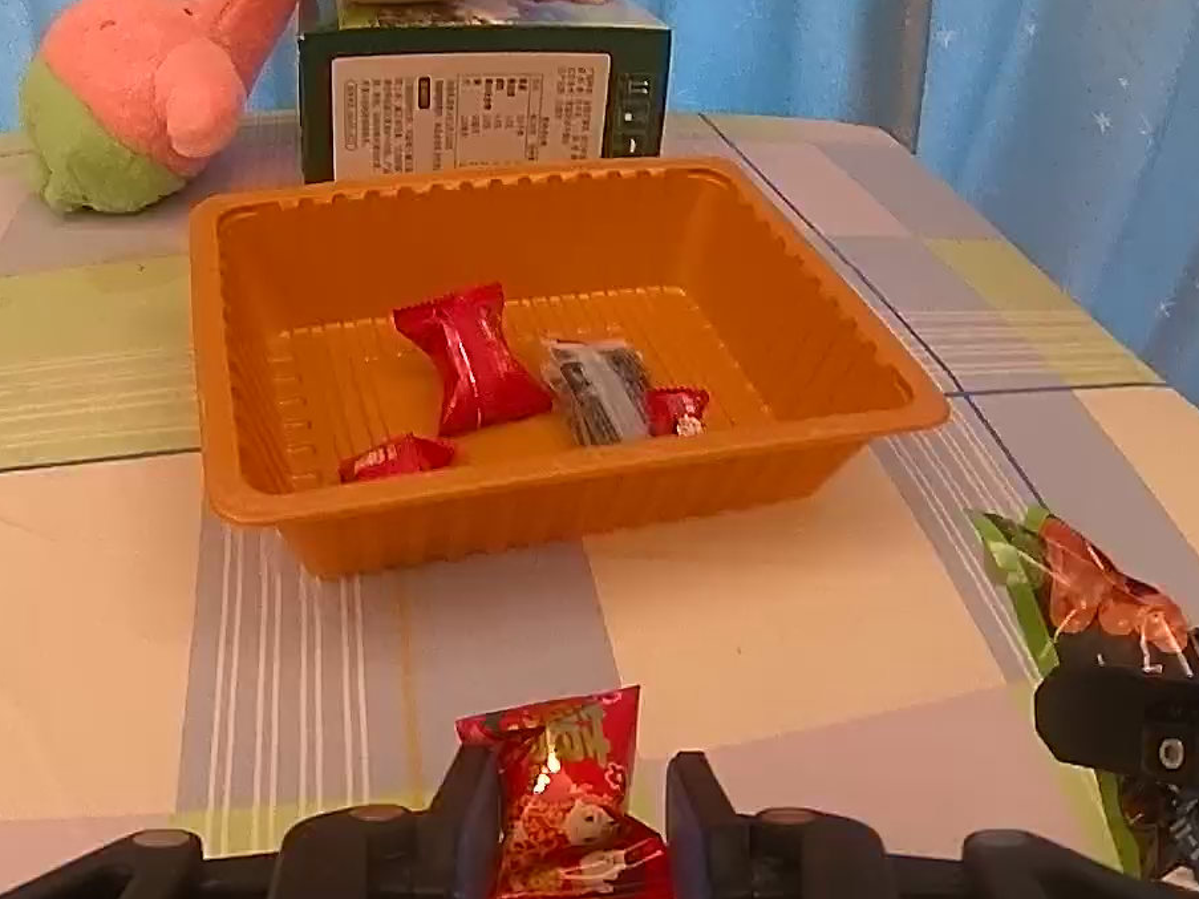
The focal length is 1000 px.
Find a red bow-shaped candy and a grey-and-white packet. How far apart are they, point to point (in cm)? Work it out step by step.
Red bow-shaped candy: at (476, 363), depth ≈ 40.7 cm
Grey-and-white packet: at (602, 389), depth ≈ 41.1 cm
Gap in the image plane ≈ 5.3 cm
Depth gap = 41.1 - 40.7 = 0.4 cm
Total distance = √(gap in the image plane² + depth gap²) = √(5.3² + 0.4²) = 5.3 cm
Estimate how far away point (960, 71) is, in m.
0.81
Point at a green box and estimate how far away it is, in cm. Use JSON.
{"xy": [482, 90], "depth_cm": 49.7}
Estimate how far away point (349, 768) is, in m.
0.30
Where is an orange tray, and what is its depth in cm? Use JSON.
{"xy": [880, 356], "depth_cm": 39.1}
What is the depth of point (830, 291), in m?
0.42
